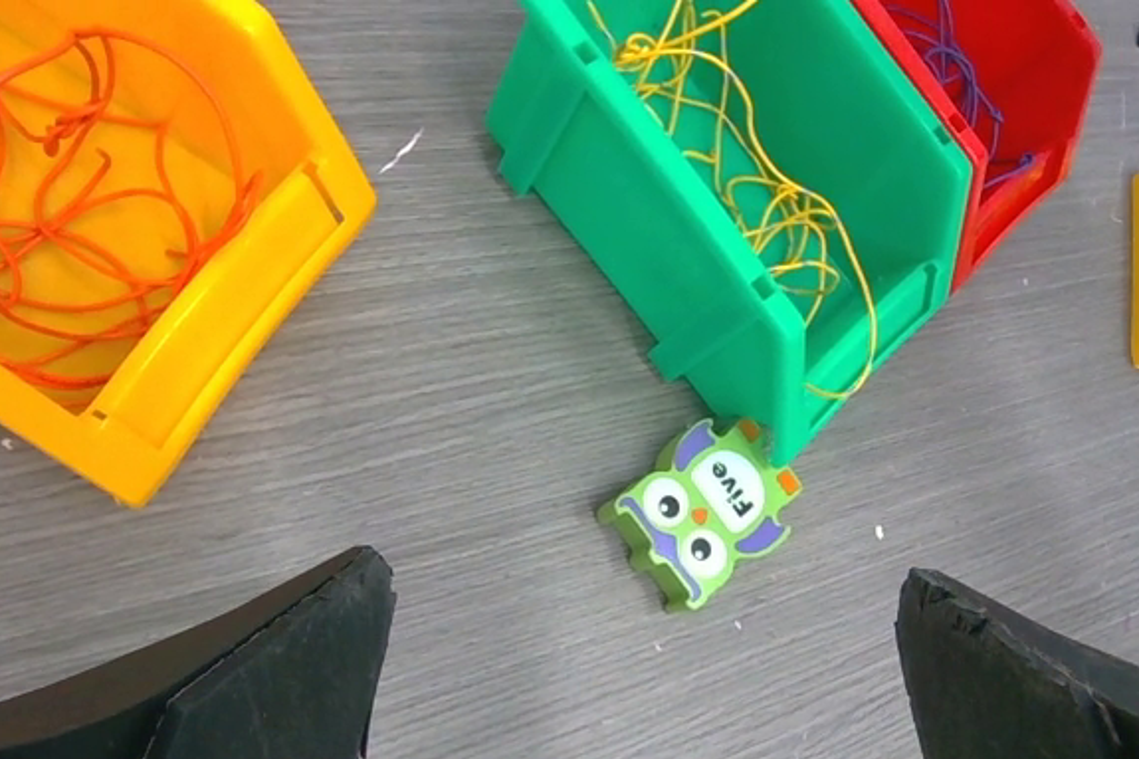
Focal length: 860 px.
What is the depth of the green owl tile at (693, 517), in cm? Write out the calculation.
Physical size ~ 6.5 cm
Opposite edges: (633, 566), (766, 460)
Size in pixels = sqrt((766 - 633)**2 + (566 - 460)**2) = 170 px
Depth = focal length * physical size / size in pixels = 860 * 6.5 / 170 = 32.9 cm
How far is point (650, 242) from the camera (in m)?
0.29
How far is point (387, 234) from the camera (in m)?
0.30
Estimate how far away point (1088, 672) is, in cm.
9.3
